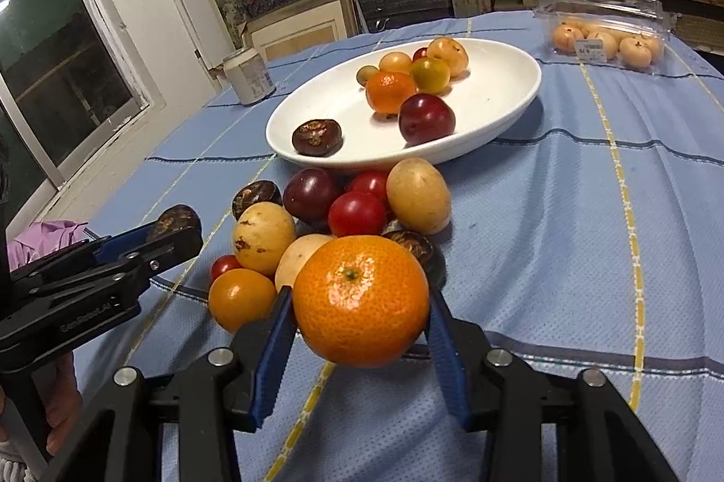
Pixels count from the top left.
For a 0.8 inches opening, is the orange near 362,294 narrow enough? no
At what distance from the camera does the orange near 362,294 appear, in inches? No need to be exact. 4 inches or so.
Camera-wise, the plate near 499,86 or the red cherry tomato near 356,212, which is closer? Pretty sure it's the red cherry tomato.
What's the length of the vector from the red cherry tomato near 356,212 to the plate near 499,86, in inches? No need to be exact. About 8 inches, straight-line.
